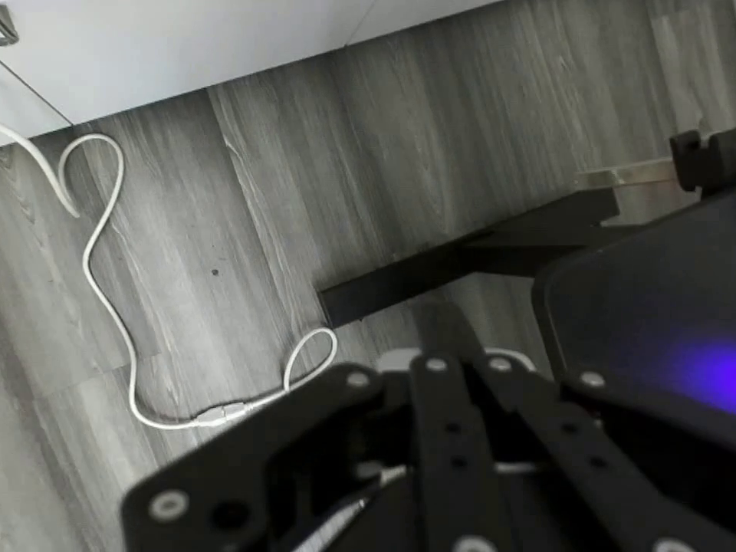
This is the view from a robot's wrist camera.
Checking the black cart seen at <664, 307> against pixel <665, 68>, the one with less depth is the black cart seen at <664, 307>.
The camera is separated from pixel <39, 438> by 93.2 cm.
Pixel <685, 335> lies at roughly 35.3 cm from the camera.
